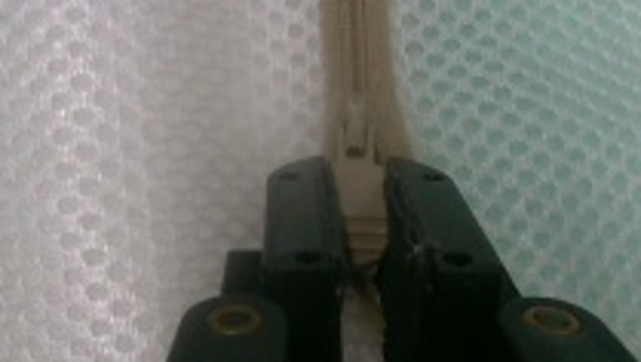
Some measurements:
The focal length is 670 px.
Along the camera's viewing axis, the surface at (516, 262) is 11.6 centimeters out.
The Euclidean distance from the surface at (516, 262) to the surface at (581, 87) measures 4.1 centimeters.
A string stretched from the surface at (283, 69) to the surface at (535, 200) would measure 5.5 centimeters.
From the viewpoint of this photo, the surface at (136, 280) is 11.5 centimeters away.
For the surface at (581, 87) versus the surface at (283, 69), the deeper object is the surface at (581, 87).
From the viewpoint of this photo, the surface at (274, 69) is 11.2 centimeters away.
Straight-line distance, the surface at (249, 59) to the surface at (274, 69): 0.9 centimeters.
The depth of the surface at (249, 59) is 11.9 centimeters.
